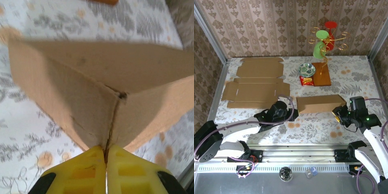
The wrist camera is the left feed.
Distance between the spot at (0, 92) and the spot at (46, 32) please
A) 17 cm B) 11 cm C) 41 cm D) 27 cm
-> B
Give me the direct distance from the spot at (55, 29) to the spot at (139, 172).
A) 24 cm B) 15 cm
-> A
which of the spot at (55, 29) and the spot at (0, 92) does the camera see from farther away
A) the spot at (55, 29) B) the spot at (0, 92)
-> A
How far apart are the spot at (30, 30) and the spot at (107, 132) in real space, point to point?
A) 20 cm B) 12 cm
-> A
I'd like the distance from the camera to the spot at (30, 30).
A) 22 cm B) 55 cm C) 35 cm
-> A
